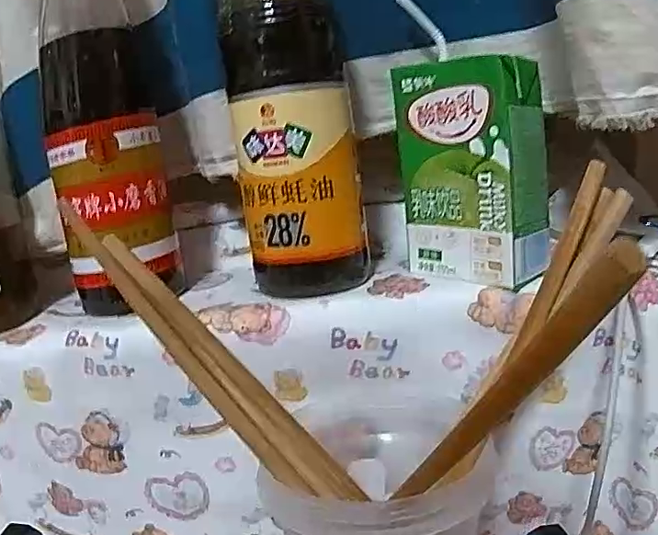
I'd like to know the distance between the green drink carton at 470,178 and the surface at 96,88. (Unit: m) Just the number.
0.191
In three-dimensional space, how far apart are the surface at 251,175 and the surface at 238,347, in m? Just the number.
0.082
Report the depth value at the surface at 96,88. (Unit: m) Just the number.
0.265
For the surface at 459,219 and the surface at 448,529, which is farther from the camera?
surface at 459,219
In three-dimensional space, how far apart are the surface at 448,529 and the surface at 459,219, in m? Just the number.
0.146
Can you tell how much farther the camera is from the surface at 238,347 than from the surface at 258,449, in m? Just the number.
0.056
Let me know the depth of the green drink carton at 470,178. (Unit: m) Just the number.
0.258
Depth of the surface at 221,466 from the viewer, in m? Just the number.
0.276
